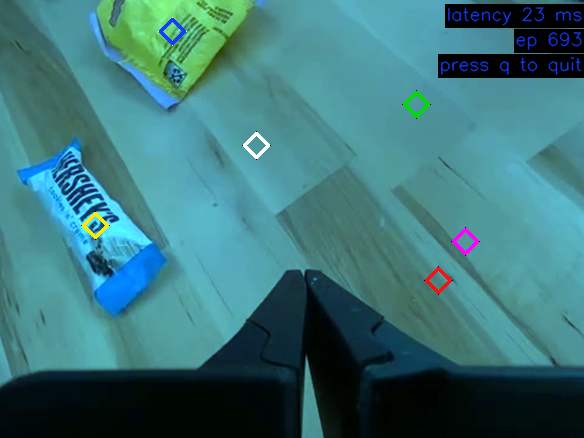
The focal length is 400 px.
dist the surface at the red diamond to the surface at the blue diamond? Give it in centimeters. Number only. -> 17.1
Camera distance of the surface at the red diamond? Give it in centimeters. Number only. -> 14.7
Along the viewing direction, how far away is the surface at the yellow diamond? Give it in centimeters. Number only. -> 16.3
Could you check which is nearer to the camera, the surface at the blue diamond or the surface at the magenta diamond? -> surface at the magenta diamond
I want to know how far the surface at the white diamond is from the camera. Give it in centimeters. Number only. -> 18.1
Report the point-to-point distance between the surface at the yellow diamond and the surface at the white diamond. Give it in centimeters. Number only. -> 7.8
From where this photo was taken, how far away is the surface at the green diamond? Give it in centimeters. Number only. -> 17.4
